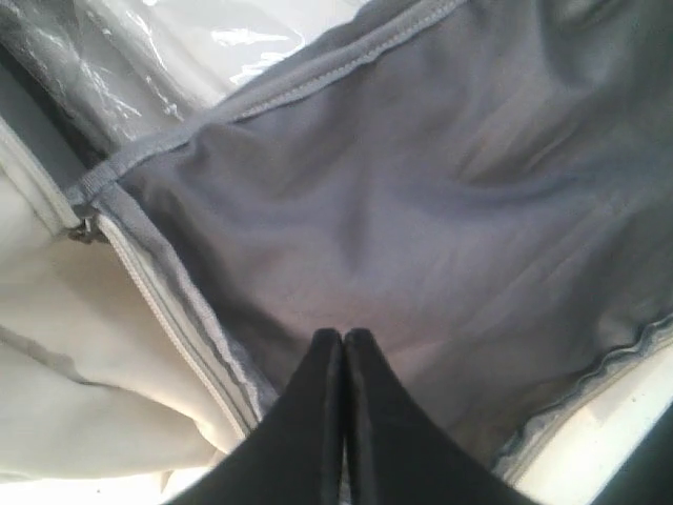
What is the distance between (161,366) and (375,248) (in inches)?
3.51

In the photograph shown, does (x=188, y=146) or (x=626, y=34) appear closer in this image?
(x=188, y=146)

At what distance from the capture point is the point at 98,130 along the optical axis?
0.285 m

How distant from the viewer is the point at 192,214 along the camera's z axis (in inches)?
7.13

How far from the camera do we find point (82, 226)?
0.164m

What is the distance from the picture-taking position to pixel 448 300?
8.07 inches

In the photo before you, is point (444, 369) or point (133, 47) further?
point (133, 47)

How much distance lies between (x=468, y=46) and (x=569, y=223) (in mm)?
91

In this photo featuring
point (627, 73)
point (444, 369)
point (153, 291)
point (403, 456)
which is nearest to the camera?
point (403, 456)

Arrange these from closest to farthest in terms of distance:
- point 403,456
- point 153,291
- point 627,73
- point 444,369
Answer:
1. point 403,456
2. point 153,291
3. point 444,369
4. point 627,73

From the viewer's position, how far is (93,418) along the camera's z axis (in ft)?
0.550

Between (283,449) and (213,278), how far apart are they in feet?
0.387

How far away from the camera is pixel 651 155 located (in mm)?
247

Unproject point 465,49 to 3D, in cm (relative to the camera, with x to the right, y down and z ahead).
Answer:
(6.0, -8.2, 23.7)

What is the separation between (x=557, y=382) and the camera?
259 millimetres

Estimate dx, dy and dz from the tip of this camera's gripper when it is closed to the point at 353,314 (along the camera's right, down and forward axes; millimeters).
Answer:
(6, 1, 77)

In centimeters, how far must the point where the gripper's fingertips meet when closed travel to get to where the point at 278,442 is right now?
4.7

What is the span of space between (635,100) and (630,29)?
0.034 m

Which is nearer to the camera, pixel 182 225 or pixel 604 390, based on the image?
pixel 182 225

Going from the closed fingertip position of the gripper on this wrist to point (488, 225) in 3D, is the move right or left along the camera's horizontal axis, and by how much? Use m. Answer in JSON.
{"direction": "right", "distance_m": 0.063}

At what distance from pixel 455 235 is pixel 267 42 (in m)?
0.141

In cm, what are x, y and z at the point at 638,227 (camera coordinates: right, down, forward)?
(14.0, -0.1, 24.1)

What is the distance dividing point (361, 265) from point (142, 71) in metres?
0.169

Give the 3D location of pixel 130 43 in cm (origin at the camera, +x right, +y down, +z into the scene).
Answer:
(-10.8, -9.8, 27.6)

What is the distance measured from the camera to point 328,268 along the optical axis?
0.645 feet

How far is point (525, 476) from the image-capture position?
269 millimetres

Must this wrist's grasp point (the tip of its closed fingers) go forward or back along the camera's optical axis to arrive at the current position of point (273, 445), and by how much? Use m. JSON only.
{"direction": "back", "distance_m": 0.047}
